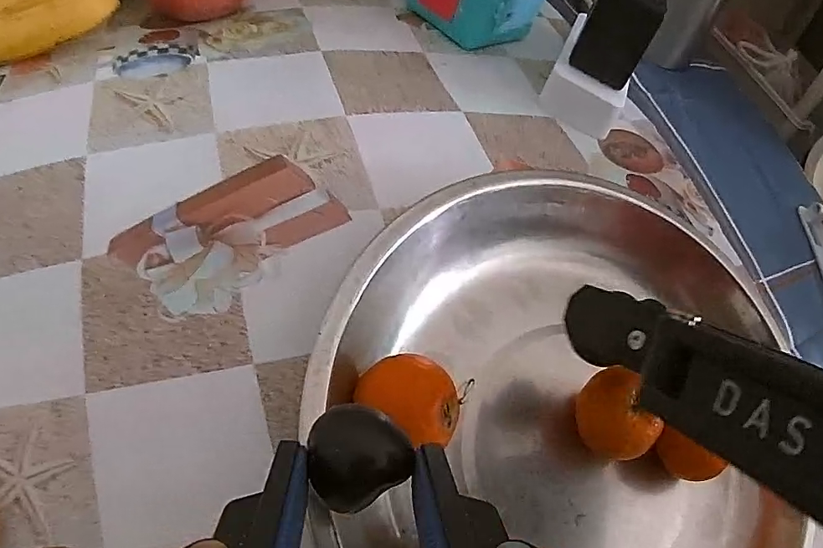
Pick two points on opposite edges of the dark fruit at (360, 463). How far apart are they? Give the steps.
Physical size ≈ 2.4 cm
Edge pixels: (326, 411), (381, 495)
Size in the image = √((381 - 326)² + (495 - 411)²) = 100 px
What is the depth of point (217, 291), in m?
0.198
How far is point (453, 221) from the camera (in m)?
0.194
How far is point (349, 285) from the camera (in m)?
0.170
